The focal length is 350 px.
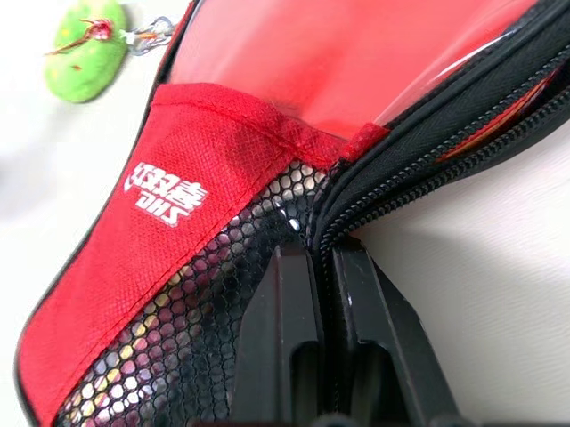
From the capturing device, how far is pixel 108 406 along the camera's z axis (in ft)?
0.330

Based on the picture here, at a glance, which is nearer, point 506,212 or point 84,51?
point 506,212

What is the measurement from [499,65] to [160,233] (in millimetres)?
93

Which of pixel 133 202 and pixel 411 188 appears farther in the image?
pixel 133 202

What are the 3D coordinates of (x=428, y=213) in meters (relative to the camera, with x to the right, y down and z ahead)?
(0.041, 0.000, 0.096)

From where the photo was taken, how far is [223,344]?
0.097 meters

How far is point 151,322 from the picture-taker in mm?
102

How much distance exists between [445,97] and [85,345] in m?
0.117

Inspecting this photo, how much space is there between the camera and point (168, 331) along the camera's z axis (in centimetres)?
10.0

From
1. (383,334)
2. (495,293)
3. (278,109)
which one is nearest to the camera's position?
(383,334)

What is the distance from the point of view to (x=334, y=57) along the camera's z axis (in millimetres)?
106

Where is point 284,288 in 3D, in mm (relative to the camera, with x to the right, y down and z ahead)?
(1, 15, 68)

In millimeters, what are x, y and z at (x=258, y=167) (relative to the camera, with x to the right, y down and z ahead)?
(-6, -13, 101)

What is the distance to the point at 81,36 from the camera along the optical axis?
0.756 feet

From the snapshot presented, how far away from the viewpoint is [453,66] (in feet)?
0.260

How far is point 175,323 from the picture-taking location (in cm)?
10.0

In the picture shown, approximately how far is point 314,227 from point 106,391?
0.078 metres

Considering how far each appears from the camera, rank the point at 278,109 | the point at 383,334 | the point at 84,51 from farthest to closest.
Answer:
the point at 84,51 > the point at 278,109 > the point at 383,334

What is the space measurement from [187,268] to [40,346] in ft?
0.210

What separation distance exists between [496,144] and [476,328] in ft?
0.142

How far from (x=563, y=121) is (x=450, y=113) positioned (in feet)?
0.130

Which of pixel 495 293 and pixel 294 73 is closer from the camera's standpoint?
pixel 495 293

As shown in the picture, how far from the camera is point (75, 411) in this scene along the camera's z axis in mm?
104
